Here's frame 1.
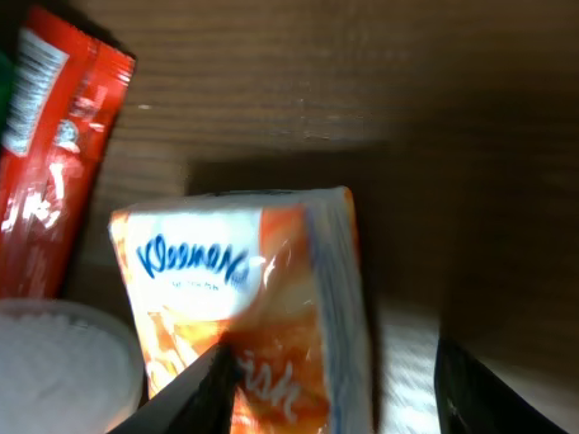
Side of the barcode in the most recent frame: left.
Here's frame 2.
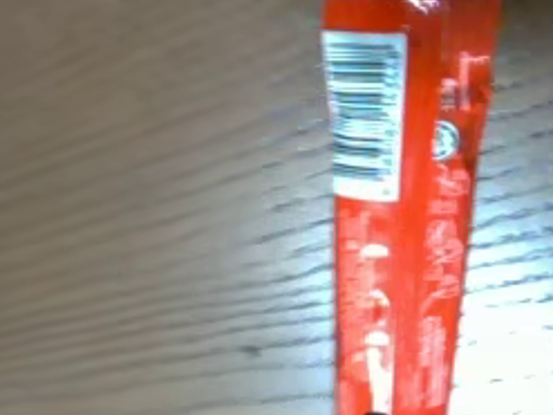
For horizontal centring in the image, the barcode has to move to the left.
